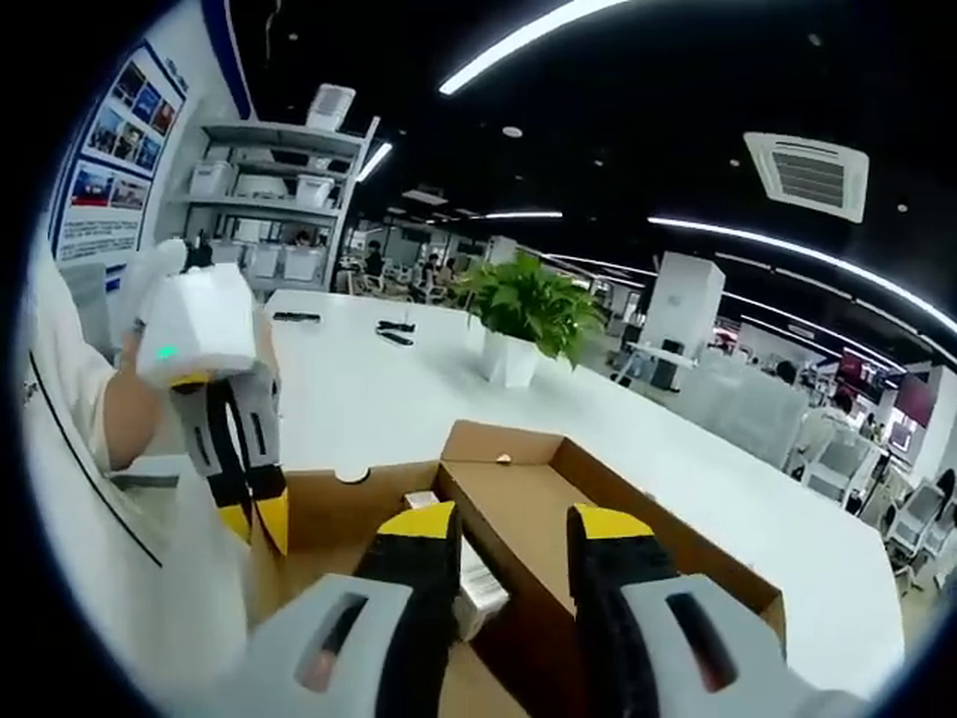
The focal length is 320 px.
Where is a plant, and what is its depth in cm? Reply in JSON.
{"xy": [527, 302], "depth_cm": 68.4}
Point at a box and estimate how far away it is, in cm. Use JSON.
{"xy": [513, 479], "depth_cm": 27.9}
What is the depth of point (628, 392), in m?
1.050
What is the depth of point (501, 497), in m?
0.237
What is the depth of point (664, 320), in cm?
519.7
